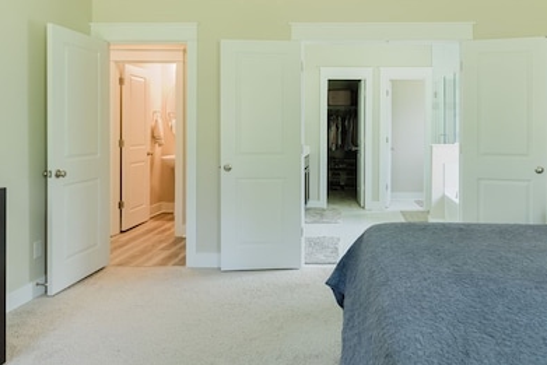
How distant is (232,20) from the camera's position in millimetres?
3646

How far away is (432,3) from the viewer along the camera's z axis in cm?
337

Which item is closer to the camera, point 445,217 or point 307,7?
point 307,7

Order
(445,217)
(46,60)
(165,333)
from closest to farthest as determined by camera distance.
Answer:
(165,333), (46,60), (445,217)

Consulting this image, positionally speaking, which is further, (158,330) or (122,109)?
(122,109)

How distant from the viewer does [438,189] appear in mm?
5283

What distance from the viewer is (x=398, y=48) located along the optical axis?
19.4ft

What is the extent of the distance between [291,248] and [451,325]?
108 inches

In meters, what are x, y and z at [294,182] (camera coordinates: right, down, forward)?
(0.19, -0.01, 3.70)

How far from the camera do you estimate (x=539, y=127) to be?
3158 millimetres

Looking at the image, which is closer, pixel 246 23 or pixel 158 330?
pixel 158 330

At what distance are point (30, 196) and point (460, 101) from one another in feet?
11.0

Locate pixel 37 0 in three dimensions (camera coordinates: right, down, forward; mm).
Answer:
(-1676, -1313, 3169)

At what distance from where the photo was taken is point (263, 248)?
3749 mm

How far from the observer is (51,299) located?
3280 mm

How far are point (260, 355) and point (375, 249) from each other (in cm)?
100

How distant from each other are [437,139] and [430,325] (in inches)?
194

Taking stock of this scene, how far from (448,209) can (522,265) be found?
11.9 feet

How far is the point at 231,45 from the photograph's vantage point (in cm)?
355

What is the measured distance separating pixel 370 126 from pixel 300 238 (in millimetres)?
3023

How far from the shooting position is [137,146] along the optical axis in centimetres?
550

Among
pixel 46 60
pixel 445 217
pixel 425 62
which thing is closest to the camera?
pixel 46 60

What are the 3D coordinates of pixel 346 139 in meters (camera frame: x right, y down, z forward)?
(1.34, -0.79, 7.63)
